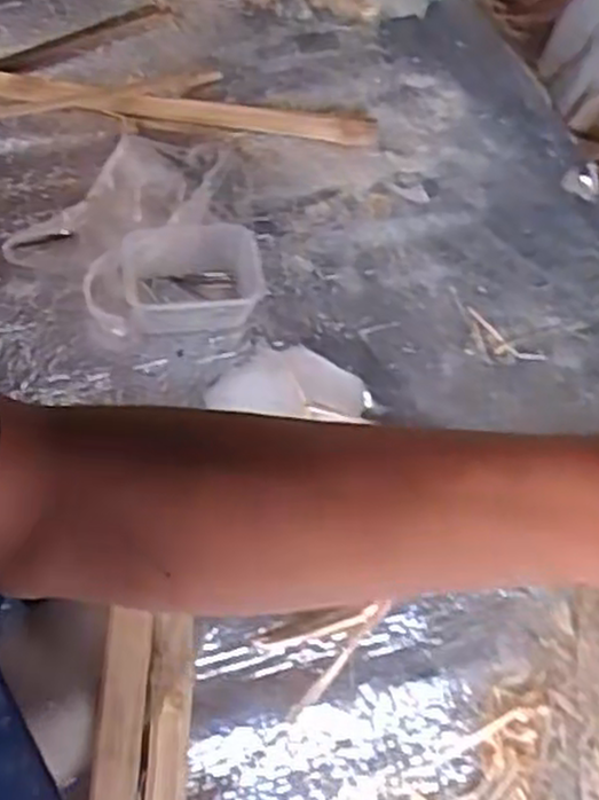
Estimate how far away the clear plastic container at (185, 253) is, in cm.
65.2
